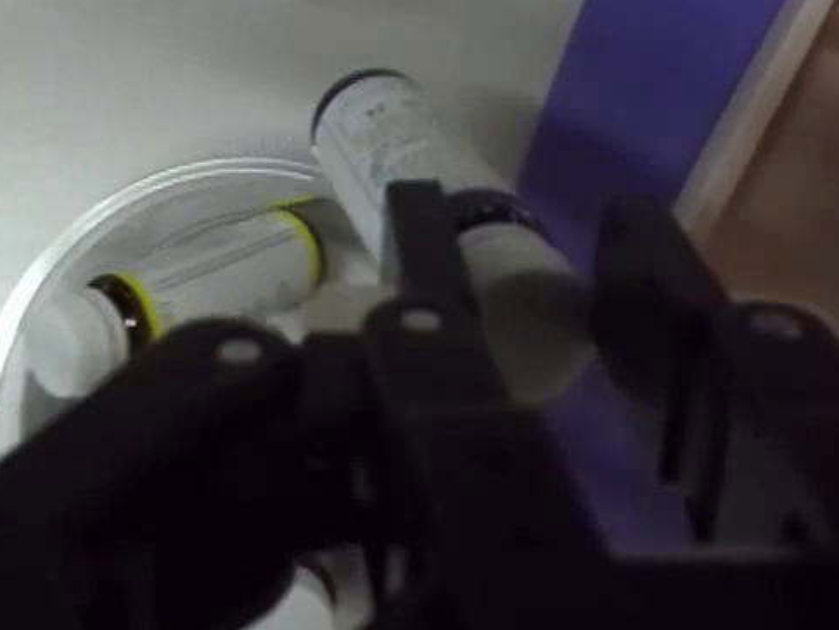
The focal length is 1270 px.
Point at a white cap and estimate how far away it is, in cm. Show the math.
Pixel: (75, 327)
Edge pixels: (32, 364), (122, 319)
Size in the image = √((122 − 32)² + (364 − 319)²) = 101 px
Real size ≈ 2.1 cm
Distance = focal length × real size ÷ size in the image = 1270 × 2.1 ÷ 101 = 26.4 cm
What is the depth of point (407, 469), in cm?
9.9
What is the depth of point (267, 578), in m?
0.122
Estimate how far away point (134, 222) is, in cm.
34.8
